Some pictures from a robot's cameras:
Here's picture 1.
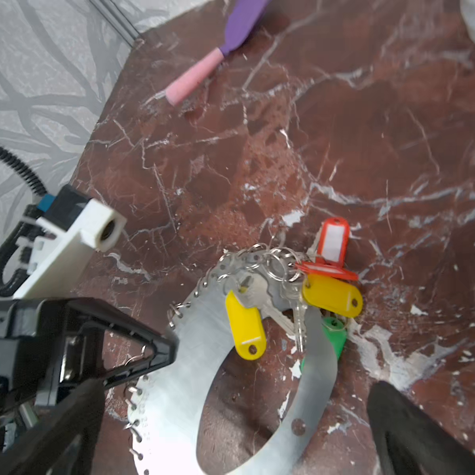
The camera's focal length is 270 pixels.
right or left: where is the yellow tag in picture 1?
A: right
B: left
A
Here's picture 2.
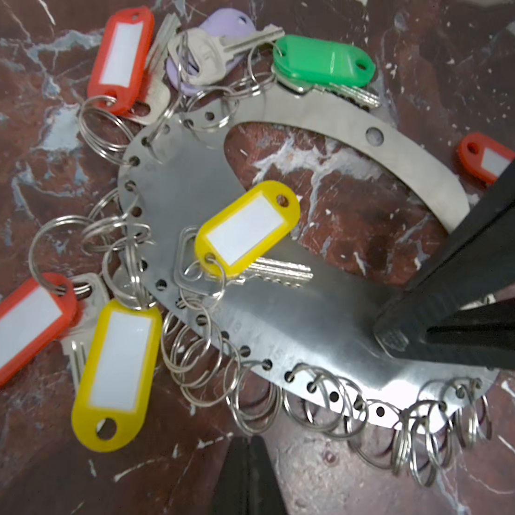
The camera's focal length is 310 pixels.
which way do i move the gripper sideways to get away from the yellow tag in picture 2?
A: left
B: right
B
